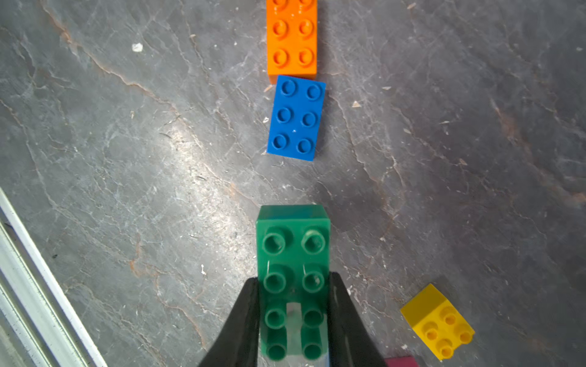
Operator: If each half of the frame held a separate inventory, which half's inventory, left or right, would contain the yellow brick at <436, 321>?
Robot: Right
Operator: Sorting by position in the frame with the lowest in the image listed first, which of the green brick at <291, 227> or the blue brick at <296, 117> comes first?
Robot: The green brick
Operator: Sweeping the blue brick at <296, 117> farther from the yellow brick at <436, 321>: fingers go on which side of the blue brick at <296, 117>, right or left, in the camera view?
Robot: Right
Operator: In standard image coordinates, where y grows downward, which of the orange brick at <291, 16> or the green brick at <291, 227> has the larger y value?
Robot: The green brick
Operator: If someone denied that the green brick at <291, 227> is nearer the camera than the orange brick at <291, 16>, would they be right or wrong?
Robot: Wrong
